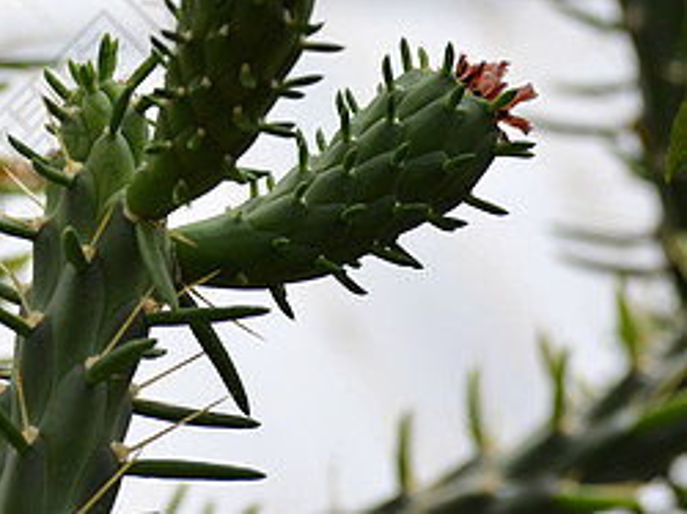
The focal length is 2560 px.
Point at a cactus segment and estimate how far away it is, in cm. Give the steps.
Location: (355, 191)
Endpoints: (185, 278), (528, 92)
Size in the image = √((528 − 185)² + (278 − 92)²) = 390 px
Actual size ≈ 9.4 cm
Depth = focal length × actual size / size in the image = 2560 × 9.4 / 390 = 61.7 cm
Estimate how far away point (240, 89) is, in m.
0.602
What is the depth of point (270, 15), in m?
0.591
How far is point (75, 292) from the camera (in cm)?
63.7
